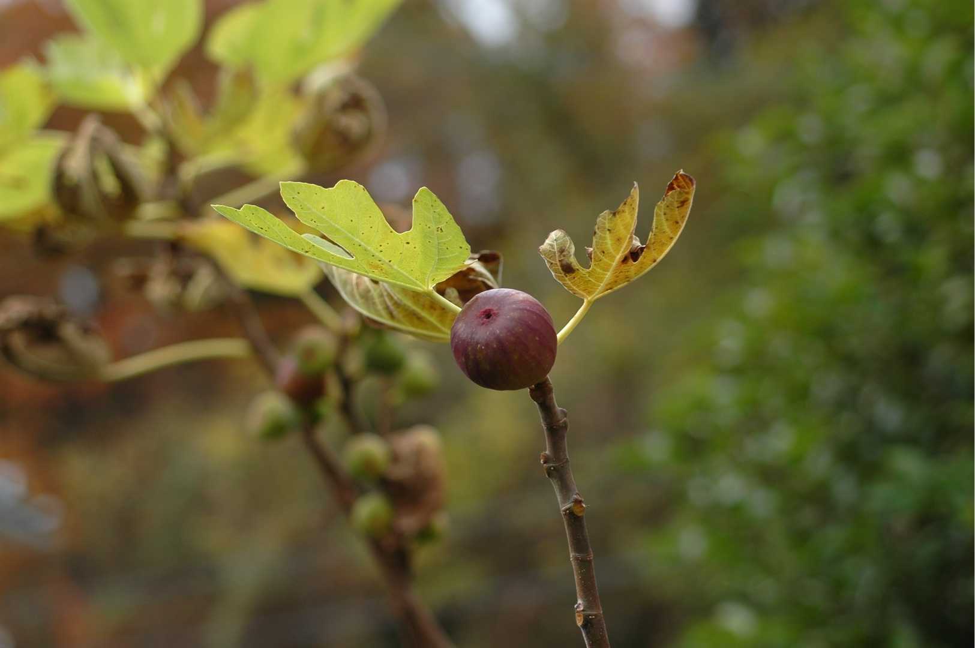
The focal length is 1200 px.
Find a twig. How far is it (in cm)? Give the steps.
Location: (348, 493)
Edges: (237, 291), (436, 645)
Span in the image = √((436 − 237)² + (645 − 291)²) = 406 px
Real span ≈ 25.7 cm
Distance = focal length × real span ÷ span in the image = 1200 × 25.7 ÷ 406 = 76.0 cm
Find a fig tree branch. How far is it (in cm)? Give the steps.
Location: (572, 516)
Edges: (544, 380), (599, 647)
Span in the image = √((599 − 544)² + (647 − 380)²) = 273 px
Real span ≈ 9.4 cm
Distance = focal length × real span ÷ span in the image = 1200 × 9.4 ÷ 273 = 41.3 cm
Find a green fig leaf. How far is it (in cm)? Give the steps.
Location: (363, 233)
Edges: (213, 206), (469, 254)
Span in the image = √((469 − 213)² + (254 − 206)²) = 260 px
Real span ≈ 9.6 cm
Distance = focal length × real span ÷ span in the image = 1200 × 9.6 ÷ 260 = 44.3 cm
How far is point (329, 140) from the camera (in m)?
0.798
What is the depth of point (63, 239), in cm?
79.9
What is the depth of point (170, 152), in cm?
80.5
